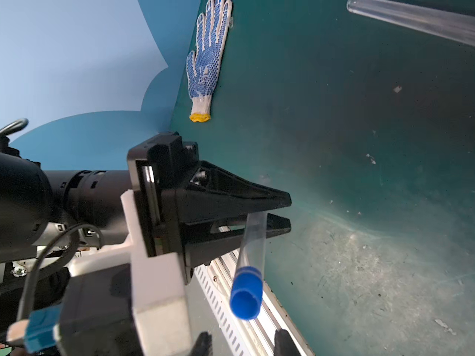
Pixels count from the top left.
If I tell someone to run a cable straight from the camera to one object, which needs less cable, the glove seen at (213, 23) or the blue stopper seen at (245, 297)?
the blue stopper

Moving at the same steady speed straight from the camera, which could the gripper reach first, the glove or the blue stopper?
the blue stopper

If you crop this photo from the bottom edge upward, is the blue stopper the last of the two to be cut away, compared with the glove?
no

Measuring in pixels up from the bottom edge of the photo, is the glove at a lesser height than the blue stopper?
no

